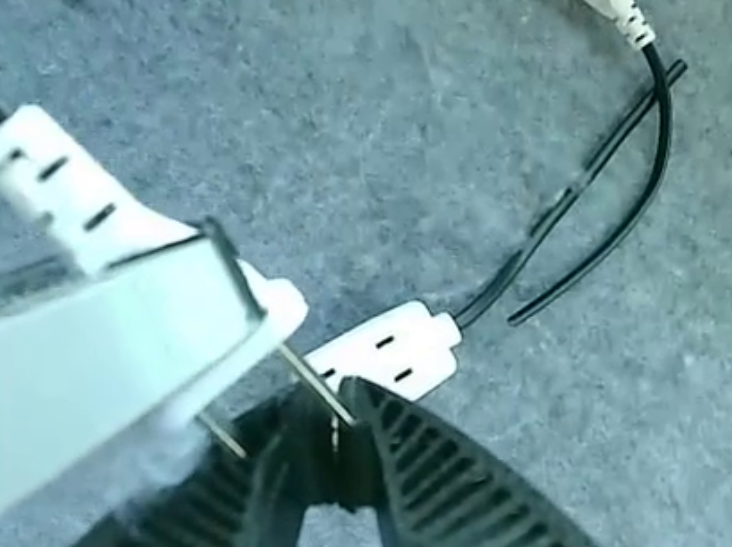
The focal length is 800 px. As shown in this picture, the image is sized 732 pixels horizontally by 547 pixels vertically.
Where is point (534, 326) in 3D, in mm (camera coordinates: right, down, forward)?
(58, 18, 278)

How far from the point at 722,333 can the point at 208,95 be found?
0.20 meters

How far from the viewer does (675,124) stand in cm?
28.8

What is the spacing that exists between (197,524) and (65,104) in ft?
0.70

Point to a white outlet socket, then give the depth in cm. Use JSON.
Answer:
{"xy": [387, 351], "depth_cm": 26.3}

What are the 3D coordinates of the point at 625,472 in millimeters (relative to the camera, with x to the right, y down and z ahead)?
(89, 68, 276)

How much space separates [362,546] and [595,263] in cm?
12.3

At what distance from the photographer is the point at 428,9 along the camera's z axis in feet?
0.93

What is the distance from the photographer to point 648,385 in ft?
0.92

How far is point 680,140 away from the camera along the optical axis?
0.29 metres

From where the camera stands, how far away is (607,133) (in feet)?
0.94

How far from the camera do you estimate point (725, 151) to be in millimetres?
288

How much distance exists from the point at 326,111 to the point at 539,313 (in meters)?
0.10

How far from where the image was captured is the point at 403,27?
0.930 ft

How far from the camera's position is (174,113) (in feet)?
0.90
